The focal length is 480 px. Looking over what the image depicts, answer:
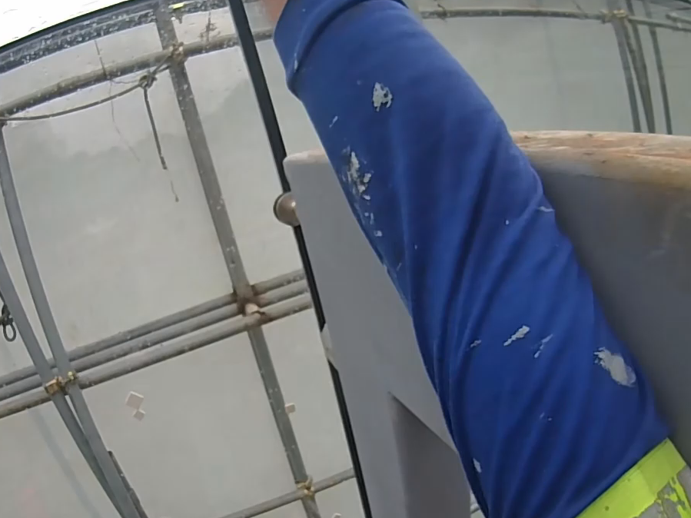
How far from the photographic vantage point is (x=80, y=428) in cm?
134.0

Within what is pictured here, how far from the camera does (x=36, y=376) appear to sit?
1.298 meters

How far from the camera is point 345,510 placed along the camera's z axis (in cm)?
195.0

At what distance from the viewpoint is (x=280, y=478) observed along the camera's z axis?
1981 mm

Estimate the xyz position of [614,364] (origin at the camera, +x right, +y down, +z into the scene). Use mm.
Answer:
(104, 36, 157)

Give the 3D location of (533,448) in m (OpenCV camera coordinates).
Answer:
(0.068, 0.063, 0.147)

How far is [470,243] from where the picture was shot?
0.599 feet

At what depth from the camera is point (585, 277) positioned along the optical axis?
0.180 m

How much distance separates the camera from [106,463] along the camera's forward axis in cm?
137.9

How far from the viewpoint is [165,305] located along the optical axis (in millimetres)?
1606

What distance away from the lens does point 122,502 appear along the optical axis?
1.423 meters

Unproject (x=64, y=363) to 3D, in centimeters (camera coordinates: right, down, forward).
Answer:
(-92.5, 33.2, 134.0)

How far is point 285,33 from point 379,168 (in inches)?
3.75
